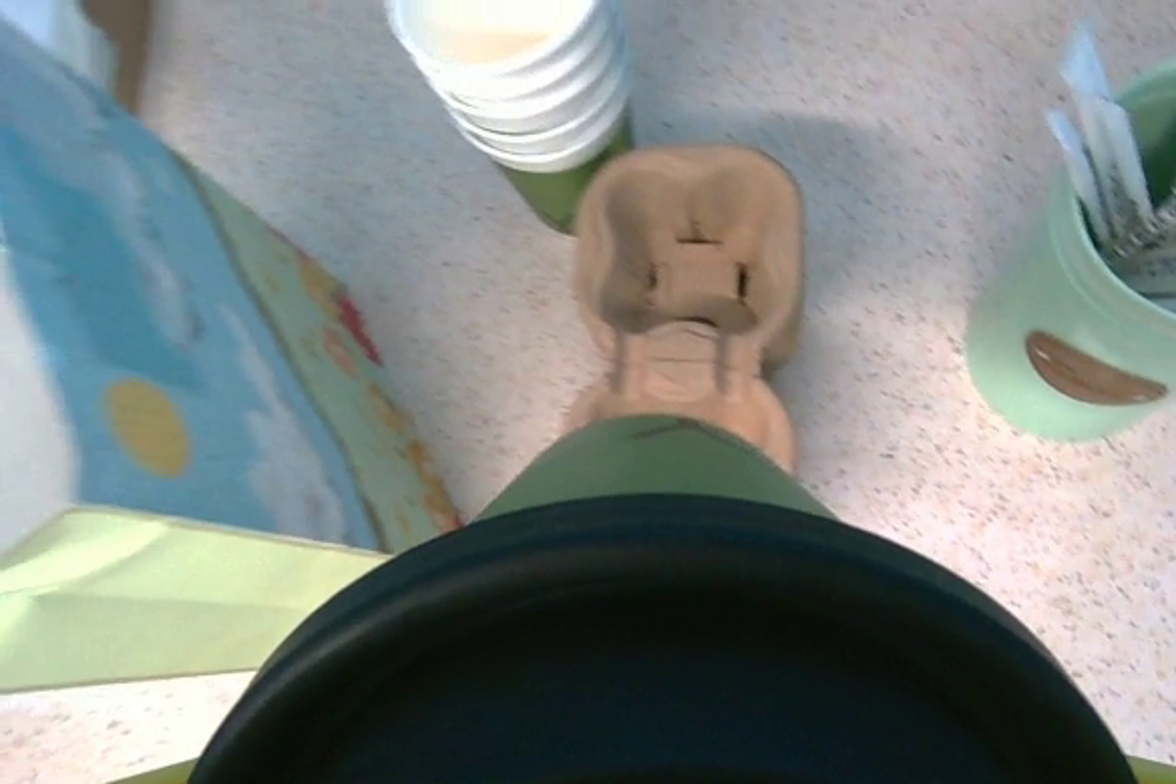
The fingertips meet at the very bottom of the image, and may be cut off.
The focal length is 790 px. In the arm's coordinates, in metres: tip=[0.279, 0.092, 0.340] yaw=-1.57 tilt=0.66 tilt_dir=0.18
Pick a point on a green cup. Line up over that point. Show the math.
Green cup: at (1074, 356)
Spot straight below the gripper: (657, 782)
Offset right in the picture: about 0.143 m
Offset up in the picture: about 0.130 m
Picture right, in the arm's axes = (cos(yaw), sin(yaw)) = (cos(-1.57), sin(-1.57)) = (0.001, -1.000)
Picture up, in the arm's axes = (-sin(yaw), cos(yaw)) = (1.000, 0.001)
Move = offset right * picture right + offset up * picture up = 0.143 * (0.001, -1.000) + 0.130 * (1.000, 0.001) = (0.130, -0.143) m
Target = tip + move = (0.279, 0.092) + (0.130, -0.143) = (0.409, -0.051) m
Distance to move = sqrt(0.130^2 + (-0.143)^2) = 0.193 m
Lined up before the move (within 0.02 m)? 0.193 >= 0.02, so no
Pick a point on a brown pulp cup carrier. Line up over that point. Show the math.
Brown pulp cup carrier: at (690, 252)
Spot straight below the gripper: (657, 782)
Offset right in the picture: about -0.018 m (measured in the arm's xy plane; from this camera angle, the point appears right of the landing spot)
Offset up in the picture: about 0.213 m
Picture right, in the arm's axes = (cos(yaw), sin(yaw)) = (cos(-1.57), sin(-1.57)) = (0.001, -1.000)
Picture up, in the arm's axes = (-sin(yaw), cos(yaw)) = (1.000, 0.001)
Move = offset right * picture right + offset up * picture up = -0.018 * (0.001, -1.000) + 0.213 * (1.000, 0.001) = (0.213, 0.018) m
Target = tip + move = (0.279, 0.092) + (0.213, 0.018) = (0.492, 0.110) m
Distance to move = sqrt(0.213^2 + 0.018^2) = 0.214 m
Lined up before the move (within 0.02 m)? 0.214 >= 0.02, so no
